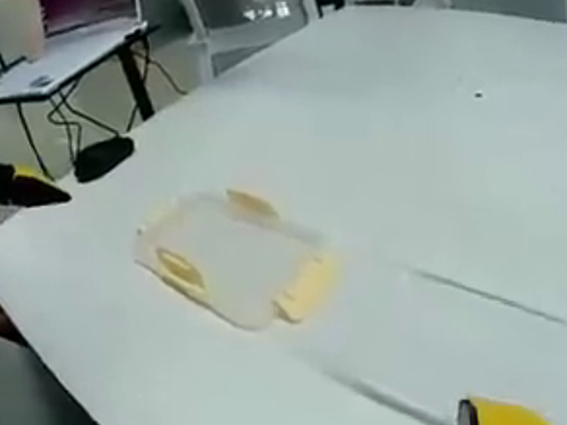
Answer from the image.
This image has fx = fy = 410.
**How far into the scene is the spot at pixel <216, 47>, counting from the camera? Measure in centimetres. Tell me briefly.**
I'd say 136 centimeters.

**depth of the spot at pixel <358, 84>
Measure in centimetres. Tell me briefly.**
62 centimeters, roughly.

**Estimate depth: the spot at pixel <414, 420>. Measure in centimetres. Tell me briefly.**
I'd estimate 22 centimeters.

